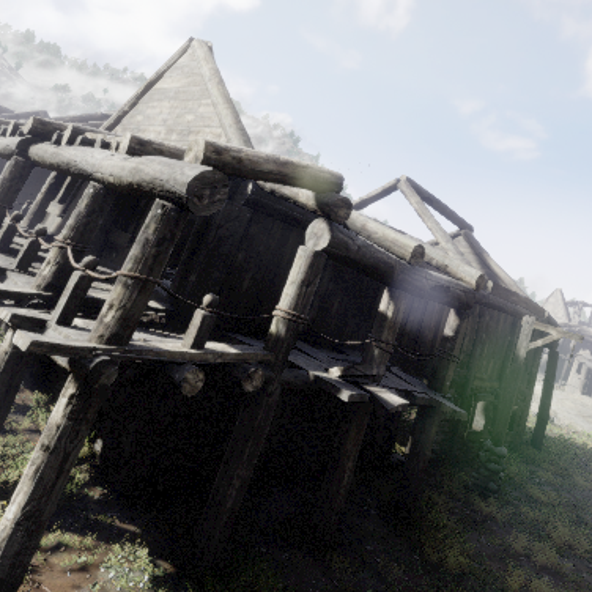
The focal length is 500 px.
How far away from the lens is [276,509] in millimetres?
9821

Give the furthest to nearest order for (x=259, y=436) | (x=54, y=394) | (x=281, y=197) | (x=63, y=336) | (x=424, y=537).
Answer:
(x=54, y=394) → (x=424, y=537) → (x=281, y=197) → (x=259, y=436) → (x=63, y=336)

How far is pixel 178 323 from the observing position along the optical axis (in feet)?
29.3

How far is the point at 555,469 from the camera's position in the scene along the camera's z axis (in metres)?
17.3

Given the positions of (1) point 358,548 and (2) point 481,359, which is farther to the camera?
(2) point 481,359

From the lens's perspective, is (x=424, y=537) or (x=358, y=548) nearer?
(x=358, y=548)

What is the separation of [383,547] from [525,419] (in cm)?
1148

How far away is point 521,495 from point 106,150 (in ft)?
44.7

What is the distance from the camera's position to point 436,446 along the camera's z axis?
15019 millimetres

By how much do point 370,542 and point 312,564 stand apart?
156cm

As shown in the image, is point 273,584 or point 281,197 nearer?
point 273,584

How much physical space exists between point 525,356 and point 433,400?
4962 millimetres

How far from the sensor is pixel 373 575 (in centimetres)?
857

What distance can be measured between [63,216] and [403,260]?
10.0m

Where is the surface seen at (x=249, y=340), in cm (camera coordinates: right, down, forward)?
(-71, 68, 866)

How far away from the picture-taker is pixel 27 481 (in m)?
6.02

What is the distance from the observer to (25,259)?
904cm

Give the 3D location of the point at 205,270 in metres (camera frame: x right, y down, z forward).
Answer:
(-1.51, -0.51, 9.00)

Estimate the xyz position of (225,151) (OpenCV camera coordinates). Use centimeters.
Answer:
(-88, -189, 649)

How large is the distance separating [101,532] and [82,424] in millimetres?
2622

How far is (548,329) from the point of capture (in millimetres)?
12960

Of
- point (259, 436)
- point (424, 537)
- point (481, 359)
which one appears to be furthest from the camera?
point (481, 359)

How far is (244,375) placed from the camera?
7.04 m
